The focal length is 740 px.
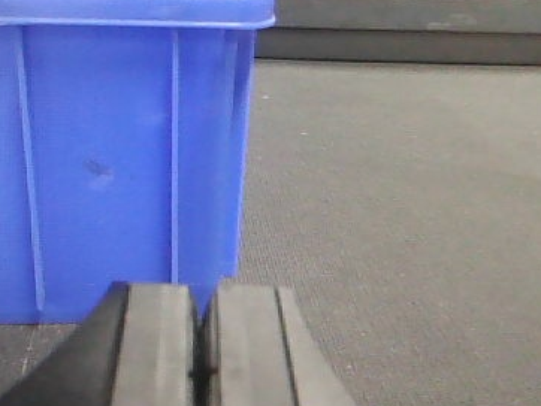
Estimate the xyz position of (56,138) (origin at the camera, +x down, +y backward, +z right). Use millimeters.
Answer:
(-29, -323, -96)

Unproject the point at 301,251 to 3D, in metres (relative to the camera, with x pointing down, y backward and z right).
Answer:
(0.031, -0.476, 0.019)

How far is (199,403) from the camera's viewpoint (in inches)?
3.59

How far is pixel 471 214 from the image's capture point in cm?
55.7

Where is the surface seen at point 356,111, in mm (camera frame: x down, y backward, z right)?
(-95, -771, 87)

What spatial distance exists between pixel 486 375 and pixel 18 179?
0.241 metres

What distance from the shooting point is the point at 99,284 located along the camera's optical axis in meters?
0.362

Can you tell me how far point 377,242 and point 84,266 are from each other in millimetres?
215

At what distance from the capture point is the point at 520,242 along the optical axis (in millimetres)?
520

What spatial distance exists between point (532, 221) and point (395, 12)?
0.475m

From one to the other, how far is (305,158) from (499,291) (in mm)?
227

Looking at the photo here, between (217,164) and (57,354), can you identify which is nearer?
(57,354)

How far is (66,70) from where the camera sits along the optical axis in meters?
0.310

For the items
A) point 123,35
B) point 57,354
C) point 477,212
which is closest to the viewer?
point 57,354

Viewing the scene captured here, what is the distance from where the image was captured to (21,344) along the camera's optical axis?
35.1cm

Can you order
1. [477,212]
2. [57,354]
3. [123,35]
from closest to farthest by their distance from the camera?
[57,354] < [123,35] < [477,212]

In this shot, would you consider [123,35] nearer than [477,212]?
Yes

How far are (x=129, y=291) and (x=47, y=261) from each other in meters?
0.256

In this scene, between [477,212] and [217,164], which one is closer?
[217,164]

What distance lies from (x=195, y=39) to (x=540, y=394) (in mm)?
229

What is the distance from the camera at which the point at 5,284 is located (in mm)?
353

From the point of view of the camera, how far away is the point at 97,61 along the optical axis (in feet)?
1.019

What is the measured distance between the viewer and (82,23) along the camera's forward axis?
294 mm
